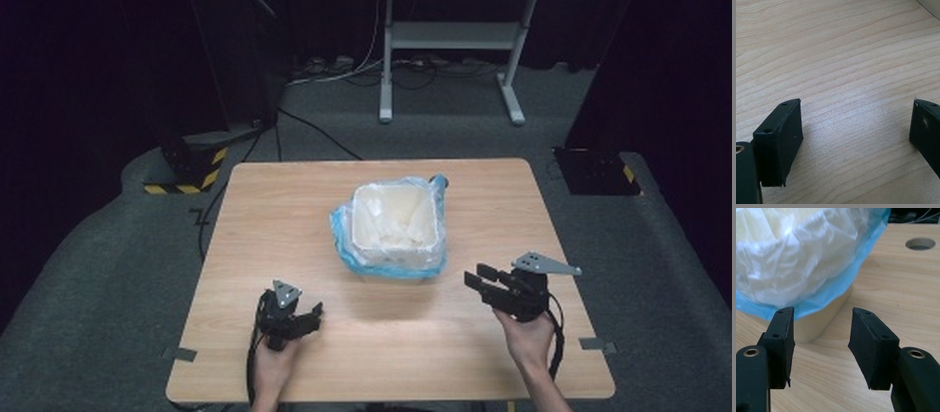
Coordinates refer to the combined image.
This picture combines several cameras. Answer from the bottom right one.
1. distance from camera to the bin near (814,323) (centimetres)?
23.0 cm.
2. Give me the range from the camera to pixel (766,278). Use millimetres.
143 mm.
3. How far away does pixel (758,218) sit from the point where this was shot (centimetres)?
25.8 cm.
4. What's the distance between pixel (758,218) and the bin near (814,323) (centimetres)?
17.9 cm.
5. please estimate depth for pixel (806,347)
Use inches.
9.4 in.
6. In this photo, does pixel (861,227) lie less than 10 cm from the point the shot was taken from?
No.
